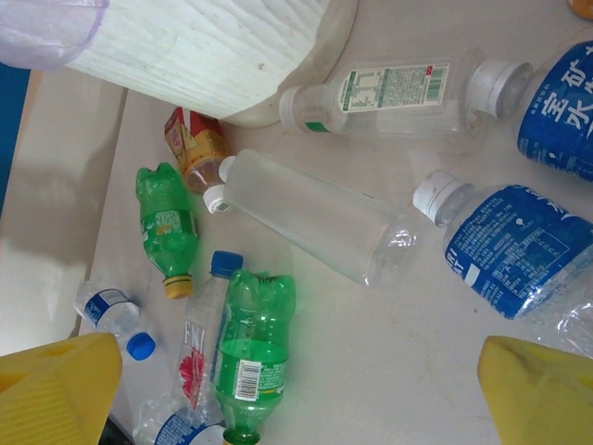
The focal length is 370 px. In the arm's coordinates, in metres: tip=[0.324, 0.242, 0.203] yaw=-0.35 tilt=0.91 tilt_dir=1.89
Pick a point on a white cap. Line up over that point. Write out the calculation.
White cap: at (439, 184)
Where the gripper would land: (478, 320)
Gap right in the image: about -0.005 m
Gap up in the image: about 0.081 m
Image right, in the arm's axes = (cos(yaw), sin(yaw)) = (cos(-0.35), sin(-0.35)) = (0.939, -0.343)
Image up, in the arm's axes = (-sin(yaw), cos(yaw)) = (0.343, 0.939)
Move = gap right * image right + gap up * image up = -0.005 * (0.939, -0.343) + 0.081 * (0.343, 0.939) = (0.023, 0.078) m
New position = tip + move = (0.324, 0.242) + (0.023, 0.078) = (0.347, 0.320) m
Length of the move = sqrt(0.023^2 + 0.078^2) = 0.081 m
Lined up to begin with (within 0.02 m)? 0.081 >= 0.02, so no
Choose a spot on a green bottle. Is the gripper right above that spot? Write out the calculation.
Green bottle: at (260, 300)
Where the gripper would land: (478, 320)
Gap right in the image: about -0.155 m
Gap up in the image: about 0.011 m
Image right, in the arm's axes = (cos(yaw), sin(yaw)) = (cos(-0.35), sin(-0.35)) = (0.939, -0.343)
Image up, in the arm's axes = (-sin(yaw), cos(yaw)) = (0.343, 0.939)
Move = gap right * image right + gap up * image up = -0.155 * (0.939, -0.343) + 0.011 * (0.343, 0.939) = (-0.142, 0.063) m
New position = tip + move = (0.324, 0.242) + (-0.142, 0.063) = (0.182, 0.305) m
Length of the move = sqrt((-0.142)^2 + 0.063^2) = 0.155 m
Lined up (within 0.02 m)? 0.155 >= 0.02, so no
